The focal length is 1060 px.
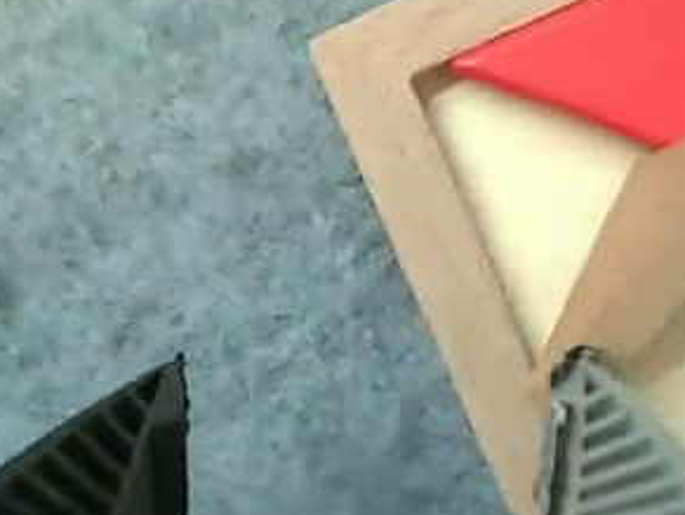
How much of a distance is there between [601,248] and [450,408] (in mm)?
31

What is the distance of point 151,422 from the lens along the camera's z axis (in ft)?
0.378

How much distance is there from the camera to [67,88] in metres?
0.147

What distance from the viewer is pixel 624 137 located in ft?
0.445

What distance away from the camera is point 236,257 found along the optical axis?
0.149 meters

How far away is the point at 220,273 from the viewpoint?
0.150 m

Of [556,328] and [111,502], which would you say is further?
[556,328]

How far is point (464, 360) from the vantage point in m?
0.140

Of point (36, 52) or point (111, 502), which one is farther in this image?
point (36, 52)

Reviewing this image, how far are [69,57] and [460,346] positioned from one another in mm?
67

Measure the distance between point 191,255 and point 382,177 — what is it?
0.101 feet

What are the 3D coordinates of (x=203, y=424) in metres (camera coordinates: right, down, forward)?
(-0.020, 0.024, 0.154)

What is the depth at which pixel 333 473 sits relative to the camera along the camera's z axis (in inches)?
6.01

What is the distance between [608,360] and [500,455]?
20 mm

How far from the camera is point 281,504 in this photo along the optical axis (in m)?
0.154

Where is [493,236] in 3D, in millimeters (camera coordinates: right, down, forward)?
(19, -3, 141)

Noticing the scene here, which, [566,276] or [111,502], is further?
[566,276]

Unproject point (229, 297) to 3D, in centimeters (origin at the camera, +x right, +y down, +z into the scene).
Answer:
(-1.6, 0.6, 15.0)

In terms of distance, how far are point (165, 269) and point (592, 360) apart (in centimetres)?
6.0

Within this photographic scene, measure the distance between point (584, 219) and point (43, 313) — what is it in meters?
0.077

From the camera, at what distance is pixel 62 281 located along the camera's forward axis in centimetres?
15.3
